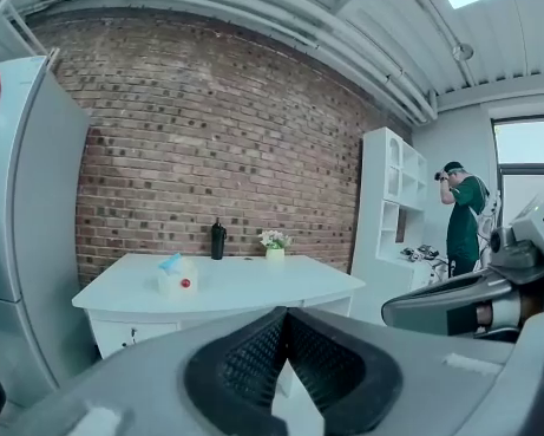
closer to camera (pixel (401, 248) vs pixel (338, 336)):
Pixel (338, 336).
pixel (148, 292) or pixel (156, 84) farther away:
Pixel (156, 84).
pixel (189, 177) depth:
39 inches.
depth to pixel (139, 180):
35 inches.
